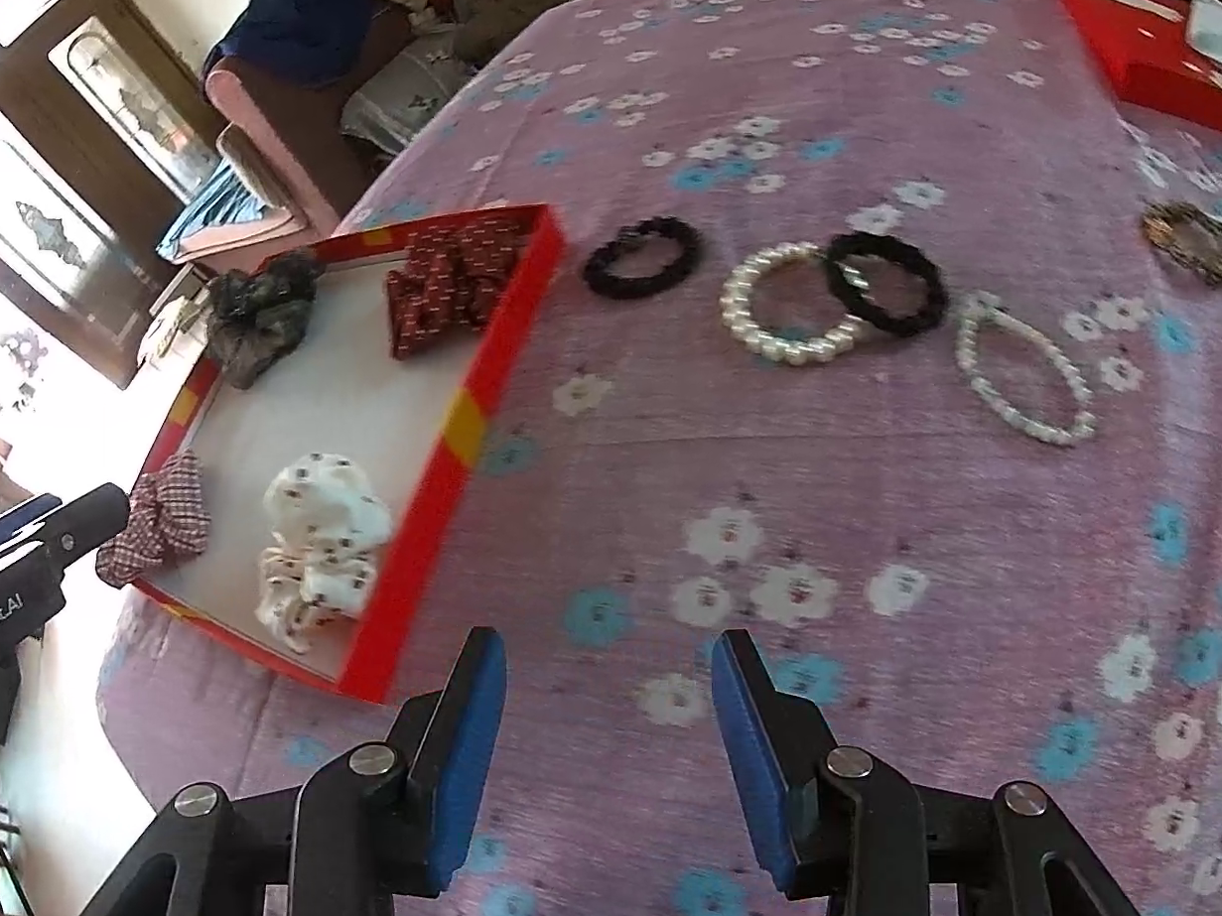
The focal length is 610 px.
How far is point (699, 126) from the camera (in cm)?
34.8
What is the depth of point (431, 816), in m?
0.067
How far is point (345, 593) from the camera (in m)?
0.224
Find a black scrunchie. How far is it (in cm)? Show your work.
Position in the image: (663, 228)
Opposite edges: (583, 280), (700, 240)
Span in the image = √((700 − 583)² + (280 − 240)²) = 124 px
Real span ≈ 6.2 cm
Distance = focal length × real span ÷ span in the image = 610 × 6.2 ÷ 124 = 30.5 cm
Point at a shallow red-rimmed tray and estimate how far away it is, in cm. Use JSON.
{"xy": [338, 398], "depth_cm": 32.4}
